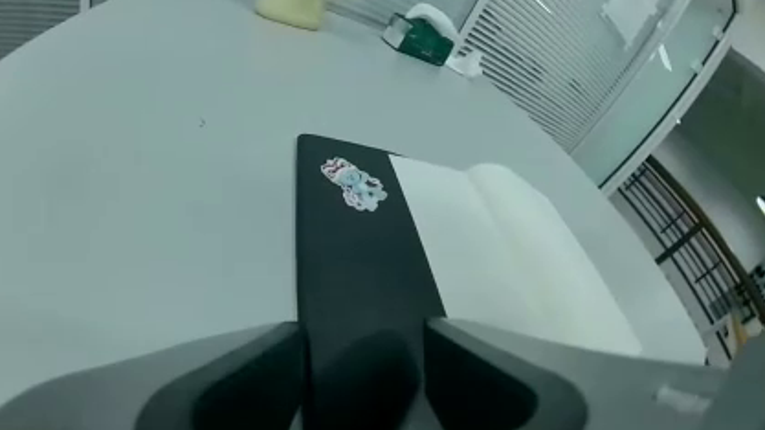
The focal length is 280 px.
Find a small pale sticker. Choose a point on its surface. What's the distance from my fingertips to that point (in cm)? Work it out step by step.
Where the fingertips would meet: at (372, 304), depth ≈ 11.0 cm
Small pale sticker: at (351, 182), depth ≈ 17.7 cm
Forward = object depth − fingertip depth = 17.7 − 11.0 = 6.7 cm
Right of the fingertips ≈ -0.9 cm
Down from the fingertips ≈ -5.0 cm
Straight-line distance = √(forward² + right² + down²) = √(6.7² + (-0.9)² + (-5.0)²) = 8.4 cm
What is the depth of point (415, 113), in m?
0.332
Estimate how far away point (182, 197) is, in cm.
12.6
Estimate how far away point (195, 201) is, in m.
0.128
